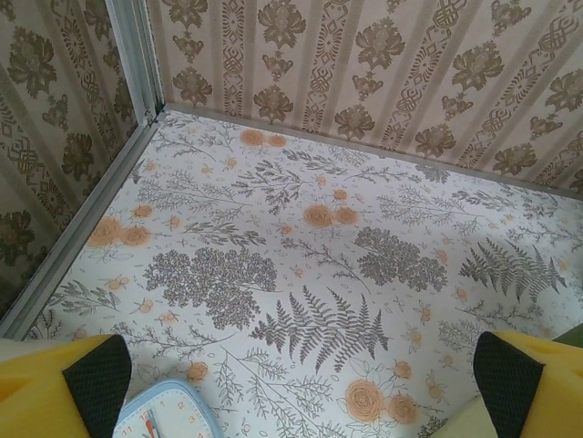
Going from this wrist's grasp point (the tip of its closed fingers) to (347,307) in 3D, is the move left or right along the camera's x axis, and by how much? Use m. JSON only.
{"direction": "right", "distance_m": 0.062}

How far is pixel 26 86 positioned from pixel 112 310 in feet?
0.853

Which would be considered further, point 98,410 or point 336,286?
point 336,286

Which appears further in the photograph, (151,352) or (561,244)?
(561,244)

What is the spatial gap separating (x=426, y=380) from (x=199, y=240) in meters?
0.314

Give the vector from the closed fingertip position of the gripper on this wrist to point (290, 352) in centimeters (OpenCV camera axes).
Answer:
(-0.7, 11.1, 29.3)

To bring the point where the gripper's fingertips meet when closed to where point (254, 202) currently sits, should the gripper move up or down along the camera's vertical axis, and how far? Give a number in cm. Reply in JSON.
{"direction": "up", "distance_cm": 5.9}

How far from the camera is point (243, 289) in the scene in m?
0.423

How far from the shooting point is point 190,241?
1.484ft

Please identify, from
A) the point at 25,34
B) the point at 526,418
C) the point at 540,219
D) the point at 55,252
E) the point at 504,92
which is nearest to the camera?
the point at 526,418

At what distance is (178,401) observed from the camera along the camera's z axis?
12.51 inches

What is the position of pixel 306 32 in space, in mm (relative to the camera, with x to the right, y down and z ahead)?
(17, -267, 503)

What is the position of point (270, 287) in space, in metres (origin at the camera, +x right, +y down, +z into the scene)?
(-0.030, 0.082, 0.428)

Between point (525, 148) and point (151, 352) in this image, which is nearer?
point (151, 352)

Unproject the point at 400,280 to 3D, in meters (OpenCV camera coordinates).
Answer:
(0.137, 0.079, 0.458)

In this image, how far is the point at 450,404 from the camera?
376mm

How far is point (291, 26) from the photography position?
0.499 metres

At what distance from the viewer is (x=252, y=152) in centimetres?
56.1

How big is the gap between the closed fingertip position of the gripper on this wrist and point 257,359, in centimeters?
30.9

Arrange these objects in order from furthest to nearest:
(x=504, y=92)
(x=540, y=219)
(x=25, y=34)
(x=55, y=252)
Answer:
(x=540, y=219) > (x=504, y=92) > (x=55, y=252) > (x=25, y=34)

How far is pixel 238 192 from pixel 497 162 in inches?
17.85

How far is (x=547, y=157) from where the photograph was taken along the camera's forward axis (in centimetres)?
58.9

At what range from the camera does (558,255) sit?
52.0 centimetres

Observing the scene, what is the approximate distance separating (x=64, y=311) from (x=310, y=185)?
1.142 ft

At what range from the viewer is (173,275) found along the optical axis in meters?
0.422

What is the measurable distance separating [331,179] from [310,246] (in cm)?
13.0

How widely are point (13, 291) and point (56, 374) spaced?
464 mm
